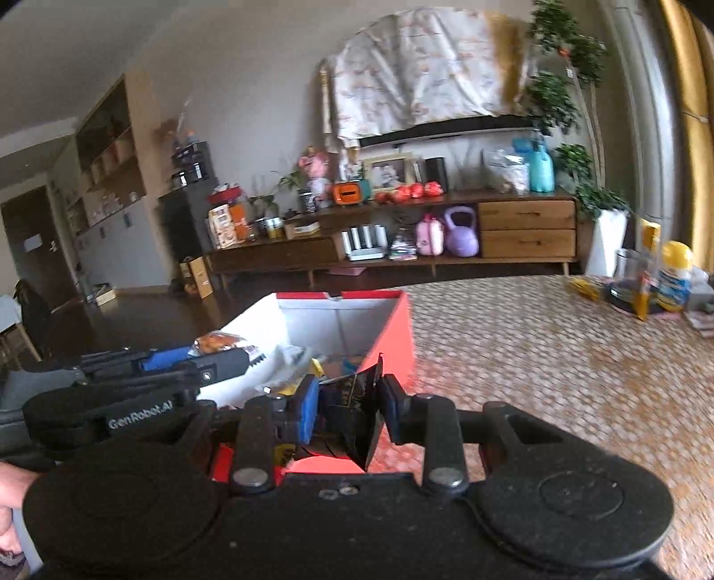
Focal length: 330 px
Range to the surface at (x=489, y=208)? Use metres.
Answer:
Depth: 1.44 m.
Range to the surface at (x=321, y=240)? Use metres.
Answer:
Depth: 1.93 m.
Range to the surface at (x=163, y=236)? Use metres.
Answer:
Depth: 2.61 m.
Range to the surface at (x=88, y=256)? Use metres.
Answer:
Depth: 3.45 m.
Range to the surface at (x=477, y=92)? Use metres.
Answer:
Depth: 1.36 m.
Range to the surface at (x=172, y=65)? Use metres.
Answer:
Depth: 2.02 m.
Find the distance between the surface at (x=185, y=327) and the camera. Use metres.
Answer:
2.01 m.
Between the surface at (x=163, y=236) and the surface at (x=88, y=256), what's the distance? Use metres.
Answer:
The distance is about 2.07 m.
